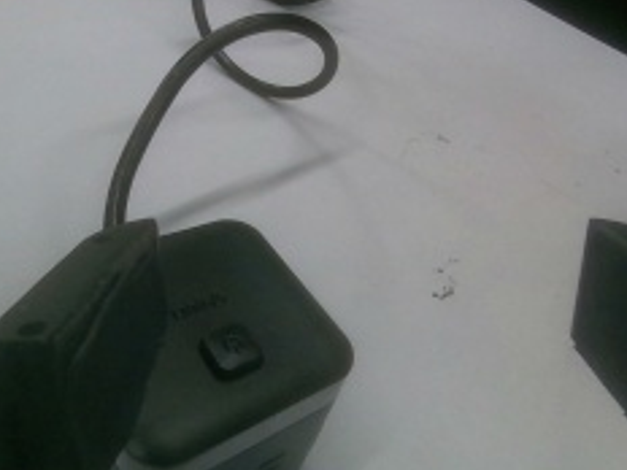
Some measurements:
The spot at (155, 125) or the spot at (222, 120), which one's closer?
The spot at (155, 125).
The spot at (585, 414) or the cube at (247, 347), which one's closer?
The cube at (247, 347).
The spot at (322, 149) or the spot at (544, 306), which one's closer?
The spot at (544, 306).
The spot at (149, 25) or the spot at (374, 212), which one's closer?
The spot at (374, 212).
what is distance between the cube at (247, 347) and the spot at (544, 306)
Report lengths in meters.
0.176 meters.
